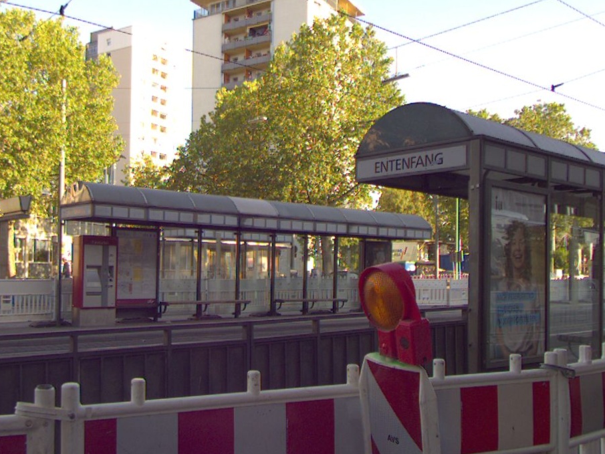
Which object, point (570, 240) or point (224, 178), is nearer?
point (570, 240)

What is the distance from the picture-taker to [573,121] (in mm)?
72994

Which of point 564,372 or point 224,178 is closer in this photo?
point 564,372

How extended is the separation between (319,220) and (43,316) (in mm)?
7618

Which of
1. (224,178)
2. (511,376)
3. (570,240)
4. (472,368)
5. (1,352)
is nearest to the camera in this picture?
(472,368)

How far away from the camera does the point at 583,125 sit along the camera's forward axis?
73.4 metres

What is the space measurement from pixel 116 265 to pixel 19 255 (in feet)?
131

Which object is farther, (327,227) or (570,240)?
(327,227)

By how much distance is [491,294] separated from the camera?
7.23 m

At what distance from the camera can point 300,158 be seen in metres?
43.7

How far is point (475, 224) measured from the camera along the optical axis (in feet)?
23.3

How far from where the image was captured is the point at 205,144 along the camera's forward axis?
52.1 metres

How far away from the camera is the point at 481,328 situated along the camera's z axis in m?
6.99

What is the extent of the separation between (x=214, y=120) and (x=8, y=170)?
83.1 feet

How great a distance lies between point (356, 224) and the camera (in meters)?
19.1

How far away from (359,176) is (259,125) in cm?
4778

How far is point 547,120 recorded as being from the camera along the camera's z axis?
73.4m

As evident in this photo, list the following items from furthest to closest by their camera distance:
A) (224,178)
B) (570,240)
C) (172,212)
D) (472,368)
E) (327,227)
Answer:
(224,178)
(327,227)
(172,212)
(570,240)
(472,368)

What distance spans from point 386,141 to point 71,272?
8881 mm

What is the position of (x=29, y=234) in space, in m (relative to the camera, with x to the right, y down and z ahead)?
(-22.46, 0.53, 51.71)

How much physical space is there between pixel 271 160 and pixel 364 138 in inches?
1727

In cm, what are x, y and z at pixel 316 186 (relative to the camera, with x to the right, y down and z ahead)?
(81, -262, 4559)

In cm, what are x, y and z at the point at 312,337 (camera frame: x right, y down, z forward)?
(17, 216, 1343)
